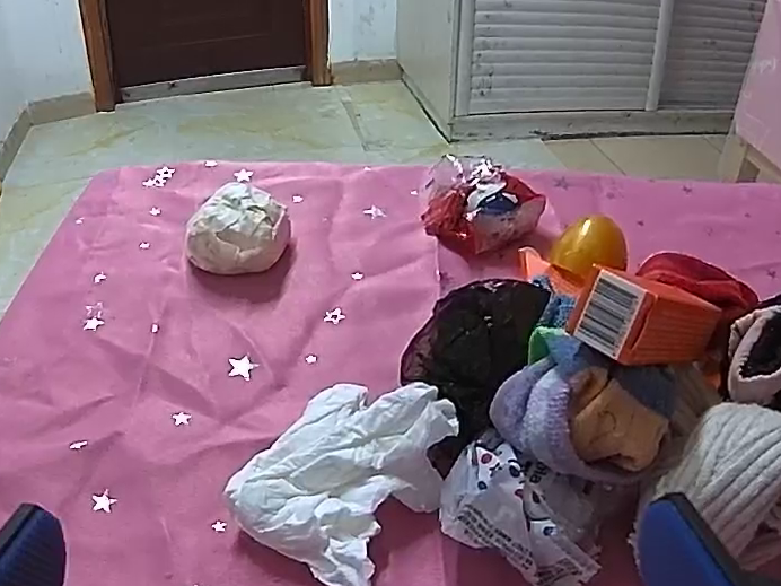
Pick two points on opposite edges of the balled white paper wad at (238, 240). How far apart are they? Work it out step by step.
True size ≈ 5.0 cm
Edge pixels: (238, 181), (238, 276)
Apparent size = 276 − 181 = 95 px
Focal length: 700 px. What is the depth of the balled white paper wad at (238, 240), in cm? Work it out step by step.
Depth = focal length × true size ÷ apparent size = 700 × 5.0 ÷ 95 = 36.8 cm
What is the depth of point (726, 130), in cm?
227.8
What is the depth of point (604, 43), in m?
2.019
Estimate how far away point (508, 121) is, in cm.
214.1
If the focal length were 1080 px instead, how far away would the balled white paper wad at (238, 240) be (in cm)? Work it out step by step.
Depth = focal length × true size ÷ apparent size = 1080 × 5.0 ÷ 95 = 56.8 cm
